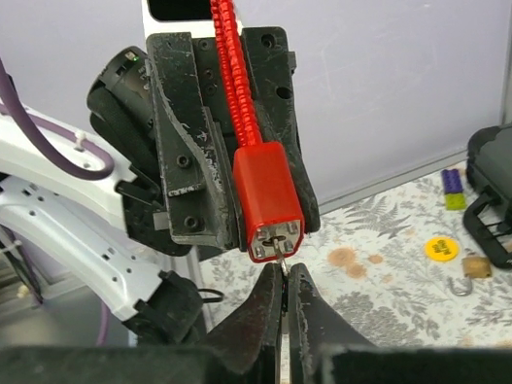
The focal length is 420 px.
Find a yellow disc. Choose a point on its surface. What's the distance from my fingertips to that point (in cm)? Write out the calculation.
Where the fingertips would meet: at (286, 272), depth: about 14.9 cm
Yellow disc: at (441, 247), depth: about 65.5 cm
Forward = object depth - fingertip depth = 65.5 - 14.9 = 50.6 cm
Right of the fingertips: about 23.9 cm
Down from the fingertips: about 2.3 cm
Straight-line distance = sqrt(forward^2 + right^2 + down^2) = sqrt(50.6^2 + 23.9^2 + 2.3^2) = 56.0 cm
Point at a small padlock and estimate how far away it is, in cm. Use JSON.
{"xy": [475, 267], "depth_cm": 60.0}
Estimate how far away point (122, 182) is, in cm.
33.5
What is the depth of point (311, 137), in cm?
81.0
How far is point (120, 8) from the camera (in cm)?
59.8
